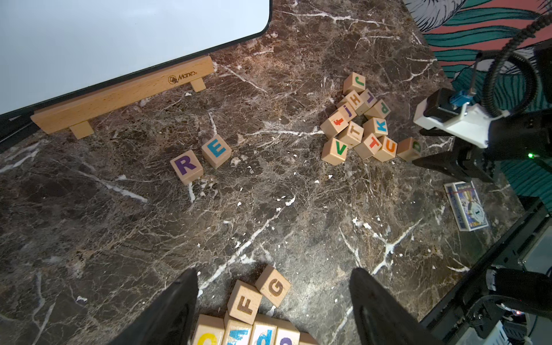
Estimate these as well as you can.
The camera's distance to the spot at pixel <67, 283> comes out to 206mm.
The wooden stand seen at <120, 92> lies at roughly 214mm from the camera.
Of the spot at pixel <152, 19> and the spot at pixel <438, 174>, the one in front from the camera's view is the spot at pixel <152, 19>.
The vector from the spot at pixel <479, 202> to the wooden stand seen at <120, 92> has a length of 637mm.
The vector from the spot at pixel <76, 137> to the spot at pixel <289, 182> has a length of 284mm.
